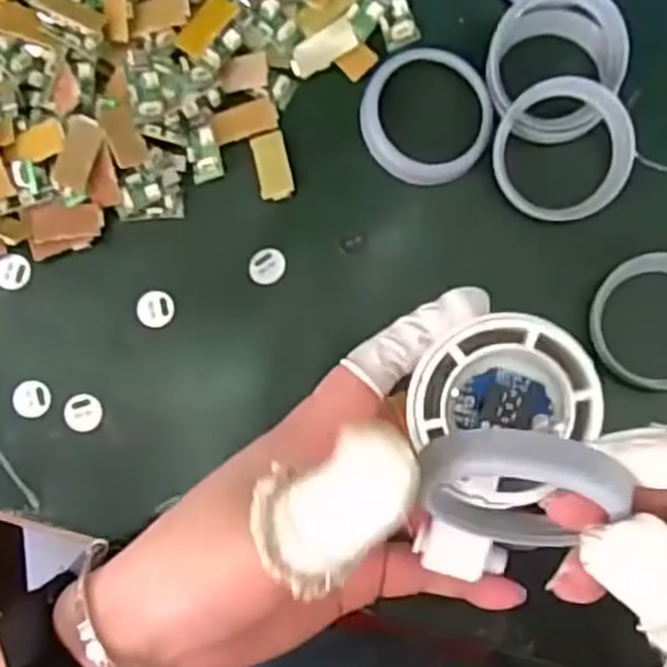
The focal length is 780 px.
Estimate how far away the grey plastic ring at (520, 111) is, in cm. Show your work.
Edges: (567, 75), (565, 222)
Actual size ≈ 6.5 cm
Apparent size = √((567 - 565)² + (222 - 75)²) = 147 px
Depth = focal length · actual size / apparent size = 780 · 6.5 / 147 = 34.5 cm
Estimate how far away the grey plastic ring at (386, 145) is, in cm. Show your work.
Edges: (426, 47), (426, 187)
Actual size ≈ 6.3 cm
Apparent size = 187 - 47 = 140 px
Depth = focal length · actual size / apparent size = 780 · 6.3 / 140 = 35.1 cm
